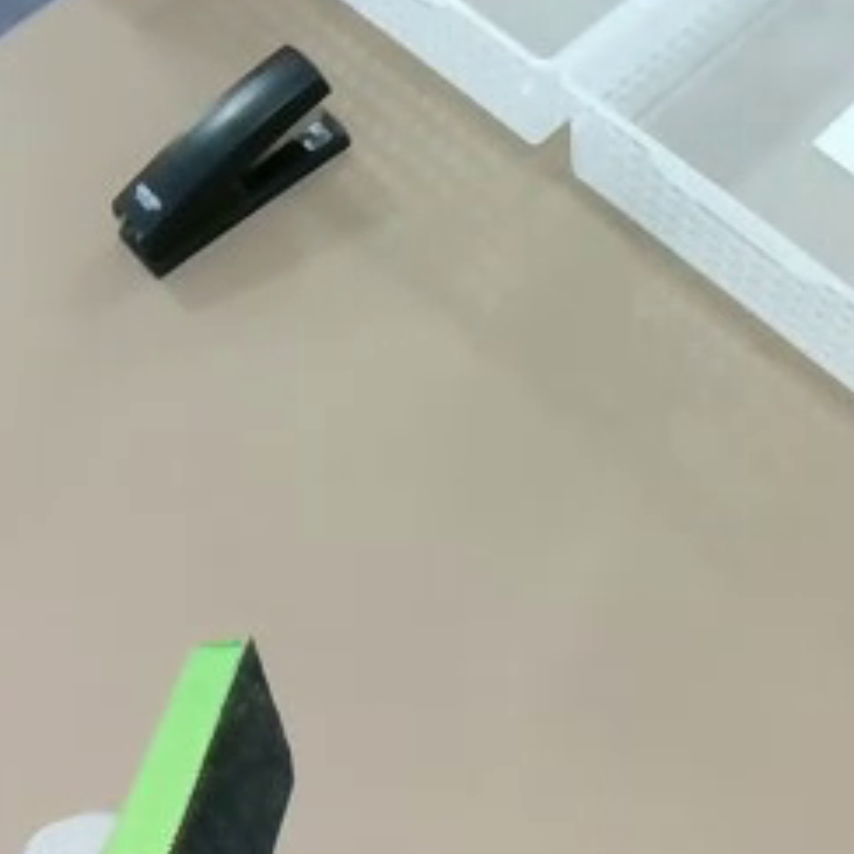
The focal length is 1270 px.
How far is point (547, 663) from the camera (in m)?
0.498
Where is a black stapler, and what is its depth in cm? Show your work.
Location: (260, 138)
Edges: (120, 236), (328, 88)
Span in pixels = sqrt((328 - 120)^2 + (236 - 88)^2) = 255 px
Real span ≈ 11.8 cm
Distance = focal length * real span / span in pixels = 1270 * 11.8 / 255 = 58.8 cm
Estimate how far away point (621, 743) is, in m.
0.482
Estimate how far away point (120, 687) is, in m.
0.479
